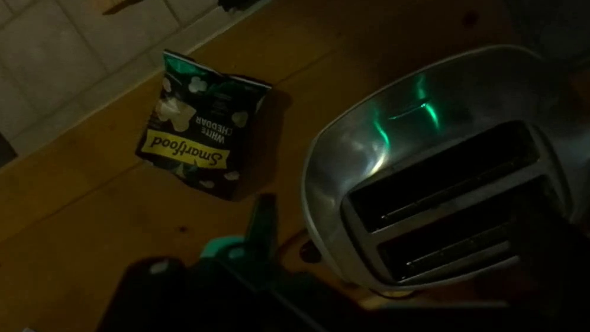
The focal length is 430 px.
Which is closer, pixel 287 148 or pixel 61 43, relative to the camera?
pixel 287 148

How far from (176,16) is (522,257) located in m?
1.407

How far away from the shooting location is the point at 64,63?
1505 mm

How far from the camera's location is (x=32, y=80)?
1547mm

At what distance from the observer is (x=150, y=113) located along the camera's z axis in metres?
0.541

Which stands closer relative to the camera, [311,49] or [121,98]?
[311,49]

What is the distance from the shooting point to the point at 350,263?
1.188ft

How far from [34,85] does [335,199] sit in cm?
155.8

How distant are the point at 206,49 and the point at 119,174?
8.22 inches

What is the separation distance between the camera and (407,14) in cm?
45.3

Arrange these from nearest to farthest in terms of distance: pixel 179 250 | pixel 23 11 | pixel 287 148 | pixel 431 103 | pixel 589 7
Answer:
pixel 431 103 < pixel 589 7 < pixel 287 148 < pixel 179 250 < pixel 23 11

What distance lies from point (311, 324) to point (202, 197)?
50.7cm

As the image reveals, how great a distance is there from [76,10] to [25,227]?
1.043 meters

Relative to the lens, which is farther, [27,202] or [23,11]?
[23,11]

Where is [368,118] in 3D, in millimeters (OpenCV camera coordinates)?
(67, -43, 391)

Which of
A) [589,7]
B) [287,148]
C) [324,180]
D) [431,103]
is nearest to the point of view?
[431,103]

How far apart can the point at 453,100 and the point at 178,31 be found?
1237 mm

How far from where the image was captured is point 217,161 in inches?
20.05

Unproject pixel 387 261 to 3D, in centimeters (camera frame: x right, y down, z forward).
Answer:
(7.7, 8.0, 36.1)

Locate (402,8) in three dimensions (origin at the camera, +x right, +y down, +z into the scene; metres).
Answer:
(0.114, -0.167, 0.452)

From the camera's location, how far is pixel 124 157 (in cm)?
57.0

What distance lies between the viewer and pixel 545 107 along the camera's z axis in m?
0.302

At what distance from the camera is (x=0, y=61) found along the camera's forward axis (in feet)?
5.062
